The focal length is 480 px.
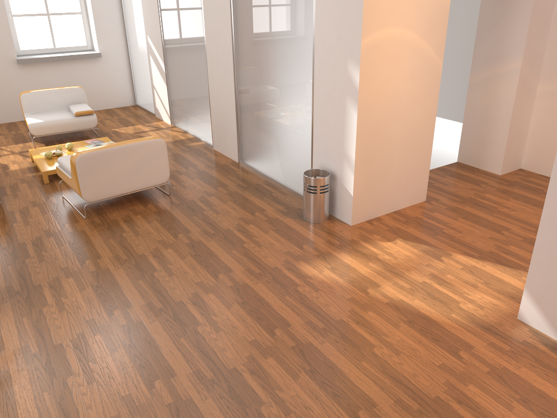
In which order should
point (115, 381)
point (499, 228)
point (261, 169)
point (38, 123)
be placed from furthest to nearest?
point (38, 123) > point (261, 169) > point (499, 228) > point (115, 381)

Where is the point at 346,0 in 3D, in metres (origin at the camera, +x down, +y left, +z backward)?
(-1.64, -0.53, -3.79)

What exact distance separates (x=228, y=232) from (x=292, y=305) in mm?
1237

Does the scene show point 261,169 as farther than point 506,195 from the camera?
Yes

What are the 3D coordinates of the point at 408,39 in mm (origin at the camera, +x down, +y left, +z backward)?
(-1418, -1090, -4036)

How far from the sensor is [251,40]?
5.16m

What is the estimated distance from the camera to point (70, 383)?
8.91 feet

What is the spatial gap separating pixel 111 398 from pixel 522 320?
2.57m

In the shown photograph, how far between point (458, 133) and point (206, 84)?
6.10m

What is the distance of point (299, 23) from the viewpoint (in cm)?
439

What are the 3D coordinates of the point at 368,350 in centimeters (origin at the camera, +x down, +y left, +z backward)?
(86, -55, -292)

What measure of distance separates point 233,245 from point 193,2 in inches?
141

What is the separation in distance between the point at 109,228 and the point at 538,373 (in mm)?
3576

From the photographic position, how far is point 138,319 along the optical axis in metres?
3.23

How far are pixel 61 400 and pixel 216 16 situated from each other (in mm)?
4490

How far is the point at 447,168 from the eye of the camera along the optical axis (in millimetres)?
5767

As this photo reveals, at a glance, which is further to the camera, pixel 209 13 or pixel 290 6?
pixel 209 13

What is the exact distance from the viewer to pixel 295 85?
184 inches

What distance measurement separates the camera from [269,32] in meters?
4.83

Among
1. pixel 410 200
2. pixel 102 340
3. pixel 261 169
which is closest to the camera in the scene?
pixel 102 340

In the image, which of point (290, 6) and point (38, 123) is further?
point (38, 123)

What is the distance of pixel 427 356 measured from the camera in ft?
9.42

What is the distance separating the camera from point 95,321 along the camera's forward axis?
3220mm
